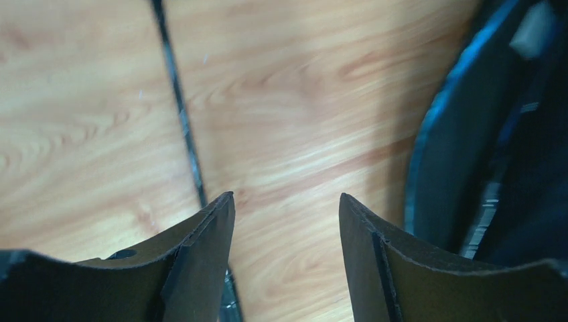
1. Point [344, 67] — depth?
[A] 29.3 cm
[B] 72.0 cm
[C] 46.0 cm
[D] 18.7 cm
A
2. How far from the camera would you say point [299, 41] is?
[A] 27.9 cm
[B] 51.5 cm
A
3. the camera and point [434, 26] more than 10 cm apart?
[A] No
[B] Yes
B
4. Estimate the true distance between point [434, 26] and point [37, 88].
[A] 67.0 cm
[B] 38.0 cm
B
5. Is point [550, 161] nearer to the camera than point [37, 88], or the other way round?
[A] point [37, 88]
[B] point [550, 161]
A
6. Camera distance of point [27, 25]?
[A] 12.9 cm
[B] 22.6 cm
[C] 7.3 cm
B
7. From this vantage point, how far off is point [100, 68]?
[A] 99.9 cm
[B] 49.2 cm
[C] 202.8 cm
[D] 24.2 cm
D
